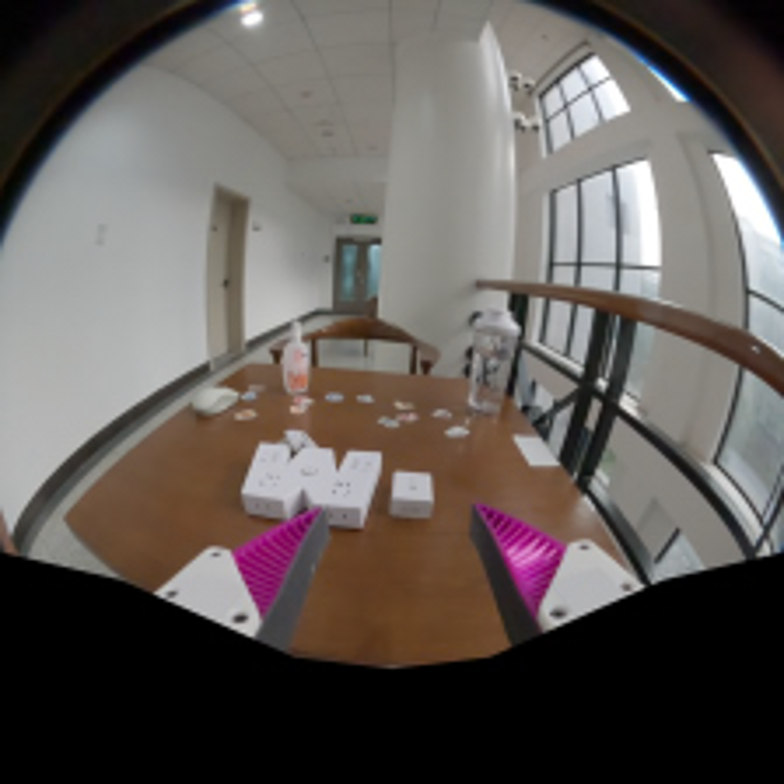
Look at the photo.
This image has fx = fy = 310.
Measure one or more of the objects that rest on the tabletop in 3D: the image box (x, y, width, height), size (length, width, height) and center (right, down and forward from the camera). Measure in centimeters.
- white cube socket: [308, 452, 74, 76], [10.4, 6.0, 3.4], [-4.6, 11.1, 33.4] cm

